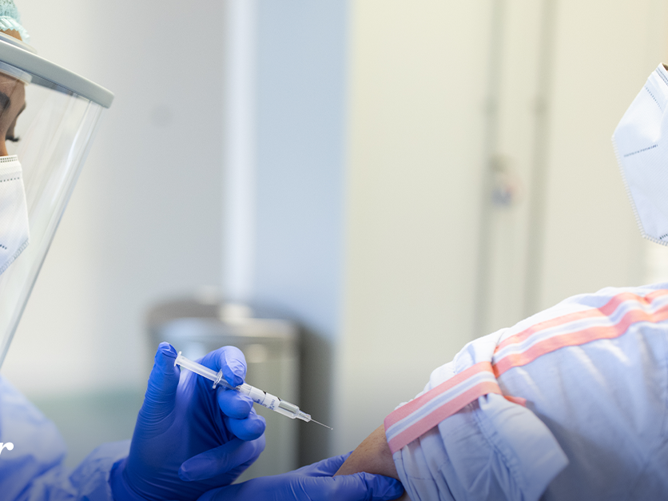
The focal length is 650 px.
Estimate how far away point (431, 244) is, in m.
0.583
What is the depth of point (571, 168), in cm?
55.4
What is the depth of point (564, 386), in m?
0.412
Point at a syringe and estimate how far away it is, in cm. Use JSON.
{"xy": [247, 391], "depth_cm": 45.5}
